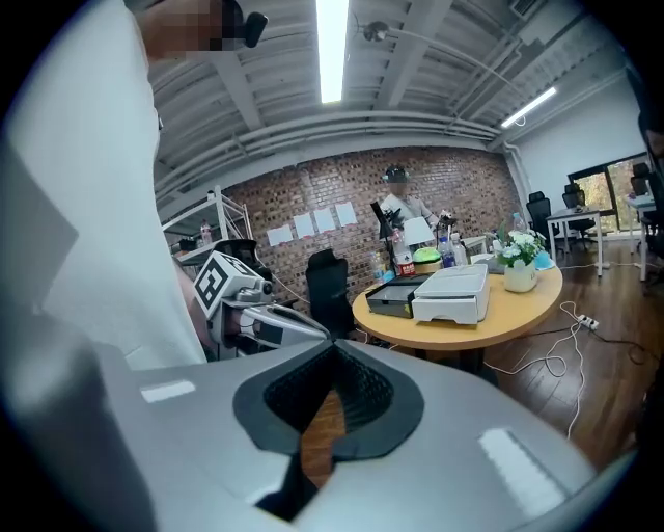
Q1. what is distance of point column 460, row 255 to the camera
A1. about 64.8 centimetres

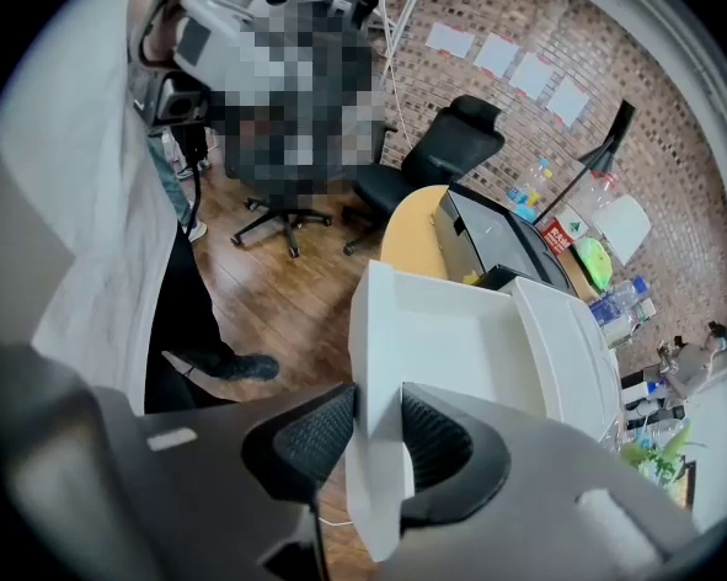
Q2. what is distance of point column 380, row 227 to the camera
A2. about 124.6 centimetres

